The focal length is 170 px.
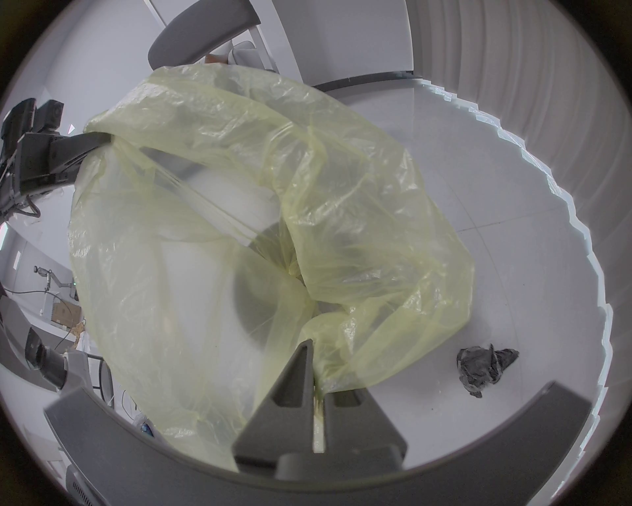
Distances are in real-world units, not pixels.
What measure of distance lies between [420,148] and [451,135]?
10.15 inches

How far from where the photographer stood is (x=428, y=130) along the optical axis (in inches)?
25.80

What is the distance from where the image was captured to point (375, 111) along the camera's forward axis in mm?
864

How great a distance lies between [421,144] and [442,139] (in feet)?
0.464

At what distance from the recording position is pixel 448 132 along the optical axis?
0.615m

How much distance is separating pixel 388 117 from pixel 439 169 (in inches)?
21.24

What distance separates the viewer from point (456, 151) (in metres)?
0.546

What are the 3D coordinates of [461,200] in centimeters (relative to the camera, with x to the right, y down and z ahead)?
(49.5, -17.9, 45.1)

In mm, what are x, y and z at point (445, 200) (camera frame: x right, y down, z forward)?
(434, -174, 468)

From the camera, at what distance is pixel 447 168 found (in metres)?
0.523

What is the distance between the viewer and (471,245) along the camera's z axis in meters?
0.381

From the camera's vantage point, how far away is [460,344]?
29.8 centimetres

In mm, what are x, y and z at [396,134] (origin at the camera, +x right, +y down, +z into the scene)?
(403, -588, 692)

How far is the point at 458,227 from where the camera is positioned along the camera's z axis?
1.372 feet

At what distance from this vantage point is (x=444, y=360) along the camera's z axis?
29.7cm

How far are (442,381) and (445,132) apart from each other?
1046mm
